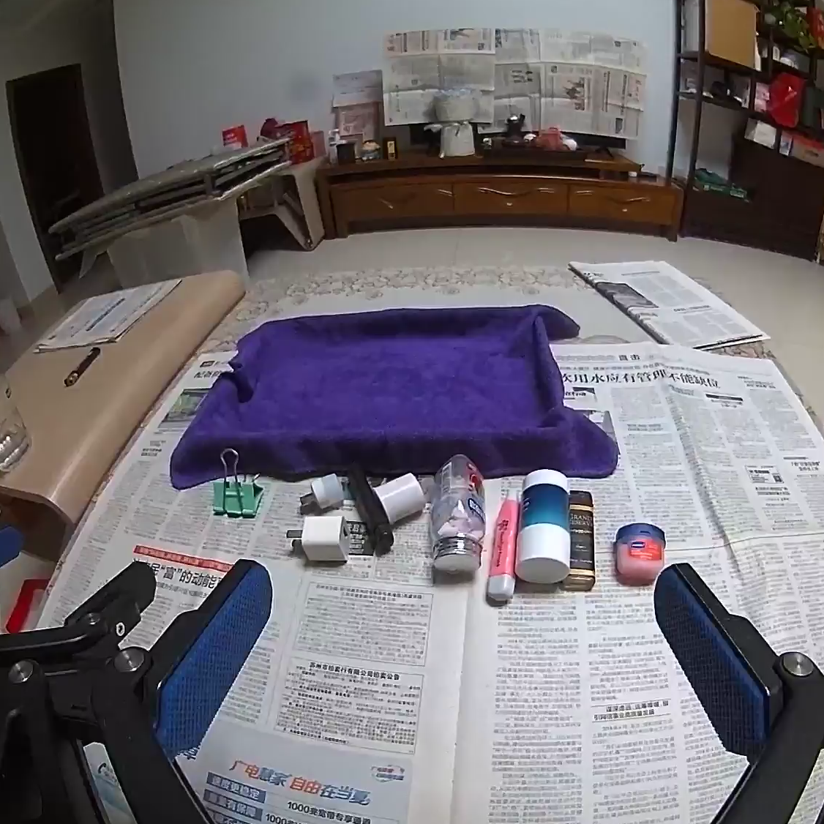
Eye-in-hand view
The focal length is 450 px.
A grasp on the white cylinder at (541, 549) requires a jaw opening of about 3.1 centimeters.
Between the white cylinder at (541, 549) and the purple towel, the one closer to the camera is the white cylinder.
